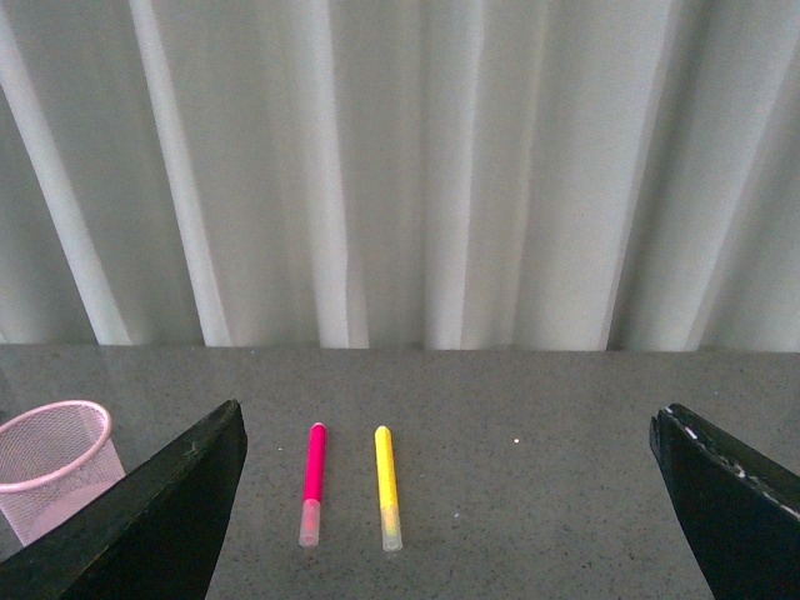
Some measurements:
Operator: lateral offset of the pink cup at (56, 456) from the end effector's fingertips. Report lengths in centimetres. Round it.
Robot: left 28cm
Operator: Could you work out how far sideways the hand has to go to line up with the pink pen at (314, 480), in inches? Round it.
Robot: left 3in
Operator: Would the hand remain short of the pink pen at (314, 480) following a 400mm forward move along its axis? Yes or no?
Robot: no
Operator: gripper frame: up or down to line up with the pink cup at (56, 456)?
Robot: down
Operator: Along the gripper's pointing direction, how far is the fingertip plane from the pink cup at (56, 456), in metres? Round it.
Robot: 0.20m
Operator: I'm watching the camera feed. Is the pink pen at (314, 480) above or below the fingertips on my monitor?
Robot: below
